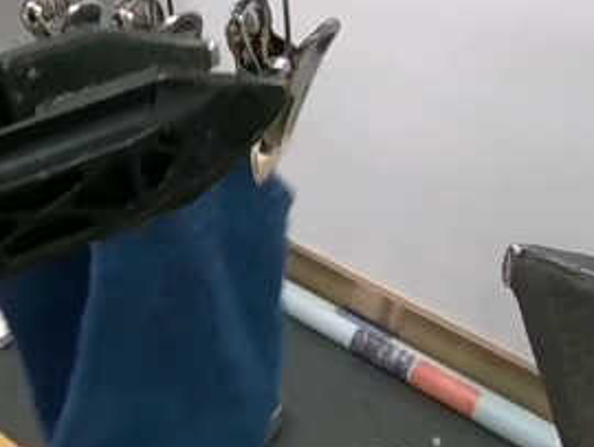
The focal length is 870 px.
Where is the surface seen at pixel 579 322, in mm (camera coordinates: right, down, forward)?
(30, 10, 99)

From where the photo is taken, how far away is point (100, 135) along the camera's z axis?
149 mm

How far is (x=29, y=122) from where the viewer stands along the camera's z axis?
5.74 inches

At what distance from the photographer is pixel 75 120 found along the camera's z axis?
149 millimetres

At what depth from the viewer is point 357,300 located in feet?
4.172

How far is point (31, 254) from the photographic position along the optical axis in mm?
153

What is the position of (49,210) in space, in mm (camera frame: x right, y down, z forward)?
(-44, -2, 148)

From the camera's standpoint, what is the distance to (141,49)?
0.597 ft

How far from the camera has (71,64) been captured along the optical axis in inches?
7.00

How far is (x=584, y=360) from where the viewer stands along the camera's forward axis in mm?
98

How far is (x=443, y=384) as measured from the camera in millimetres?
1200
